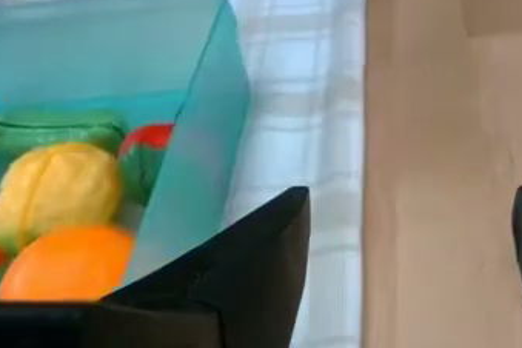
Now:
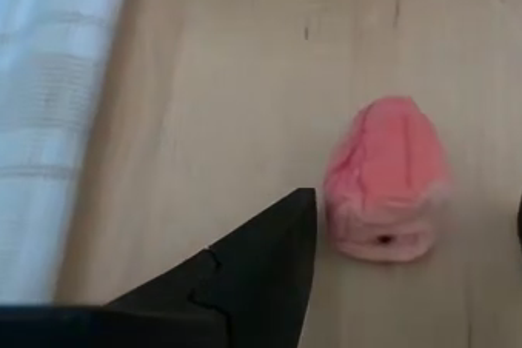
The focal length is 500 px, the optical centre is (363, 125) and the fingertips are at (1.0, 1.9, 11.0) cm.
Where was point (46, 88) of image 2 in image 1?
[340, 209]
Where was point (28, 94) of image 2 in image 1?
[330, 212]
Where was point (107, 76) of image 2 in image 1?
[363, 203]
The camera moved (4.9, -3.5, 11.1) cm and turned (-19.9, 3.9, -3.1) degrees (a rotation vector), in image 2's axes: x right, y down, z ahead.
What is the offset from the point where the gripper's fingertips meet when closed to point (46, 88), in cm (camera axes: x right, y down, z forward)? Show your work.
In image 1: (340, 209)
Lens distortion: small
Without the rotation = (340, 209) rotated by (19.9, -3.9, 3.1) degrees = (305, 31)
Disparity in x = 305 - 46 = 259 px
Pixels from centre = 305 - 363 = -58 px
Depth = (focal length * move right - pixels from centre * move ahead) / disparity = (500 * 4.9 - (-58) * 11.1) / 259 = (2450 - (-643.8)) / 259 = 3093.8 / 259 = 11.9 cm
Right of the camera = (x - centre x) * depth / focal length = (46 - 363) * 11.9 / 500 = -7.5 cm
Down from the camera = (y - centre y) * depth / focal length = (88 - 125) * 11.9 / 500 = -0.9 cm
Offset = (right, down, depth) - fingertips = (-7.5, -0.9, 11.9) - (1.0, 1.9, 11.0) = (-8.5, -2.8, 0.9) cm
Would closing now pinch that exact spot? no
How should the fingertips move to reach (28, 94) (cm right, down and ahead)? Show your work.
In image 1: (330, 212)
Lens distortion: small
Without the rotation = (330, 212) rotated by (19.9, -3.9, 3.1) degrees = (295, 34)
Disparity in x = 295 - 28 = 267 px
Pixels from centre = 295 - 363 = -68 px
Depth = (focal length * move right - pixels from centre * move ahead) / disparity = (500 * 4.9 - (-68) * 11.1) / 267 = (2450 - (-754.8)) / 267 = 3204.8 / 267 = 12.0 cm
Right of the camera = (x - centre x) * depth / focal length = (28 - 363) * 12.0 / 500 = -8.0 cm
Down from the camera = (y - centre y) * depth / focal length = (94 - 125) * 12.0 / 500 = -0.7 cm
Offset = (right, down, depth) - fingertips = (-8.0, -0.7, 12.0) - (1.0, 1.9, 11.0) = (-9.0, -2.6, 1.0) cm
Would closing now pinch that exact spot? no
